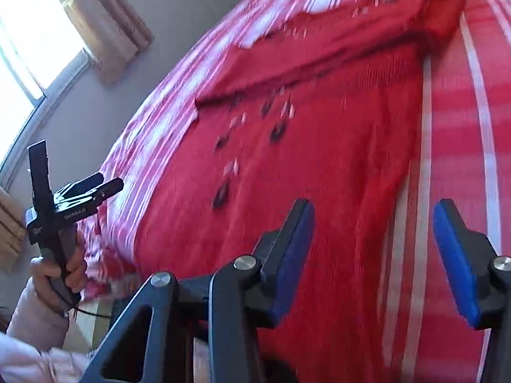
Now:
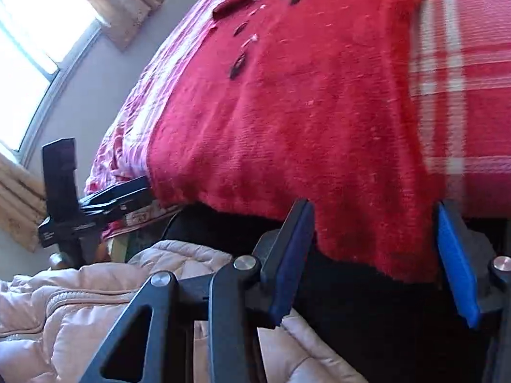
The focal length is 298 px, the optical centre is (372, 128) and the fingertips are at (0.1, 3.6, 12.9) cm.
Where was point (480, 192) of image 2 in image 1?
[428, 377]
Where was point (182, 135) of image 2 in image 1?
[170, 251]
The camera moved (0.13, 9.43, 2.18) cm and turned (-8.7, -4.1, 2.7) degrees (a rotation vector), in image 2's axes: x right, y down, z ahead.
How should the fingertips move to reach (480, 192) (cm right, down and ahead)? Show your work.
Same point in image 1: (428, 377)
Lens distortion: too large to triangulate
Estimated depth ≈ 11.5 cm
Right of the camera ≈ 4.5 cm
Down from the camera ≈ 2.6 cm
Offset = (right, down, depth) − fingertips = (4.5, 2.6, 11.5) − (0.1, 3.6, 12.9) = (4.4, -1.0, -1.4) cm
Would closing now pinch that exact spot? maybe
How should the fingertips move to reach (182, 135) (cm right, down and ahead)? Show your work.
Same point in image 1: (170, 251)
Lens distortion: too large to triangulate
Estimated depth ≈ 25.2 cm
Right of the camera ≈ -18.8 cm
Down from the camera ≈ 0.7 cm
Offset = (right, down, depth) − fingertips = (-18.8, 0.7, 25.2) − (0.1, 3.6, 12.9) = (-18.9, -2.9, 12.3) cm
Would closing now pinch that exact spot? no
